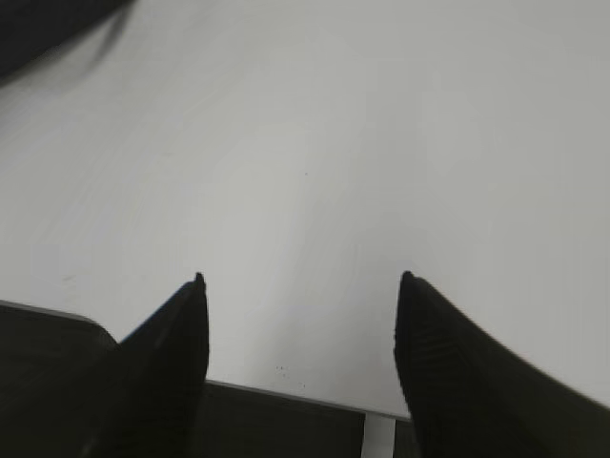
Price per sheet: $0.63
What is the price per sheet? $0.63
would 20 cm of forward travel leave the gripper short of the point at <48, 23> Yes
To aim straight at the point at <48, 23>, how far up or down in the gripper's frame should the gripper travel? Up: 5.2 cm
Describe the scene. A plain white or light grey surface, likely a tabletop, fills most of the view. Two dark, blurry gripper fingers reach in from the bottom, and a dark object is partly visible in the top left corner. Below the surface's edge it is dark, with a light vertical strip that may be a table leg.
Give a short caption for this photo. Gripper over a mostly bare white tabletop
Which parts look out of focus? The dark gripper fingers
How far does the point at <48, 23> sit to either side of the jaws? Left: 21.7 cm
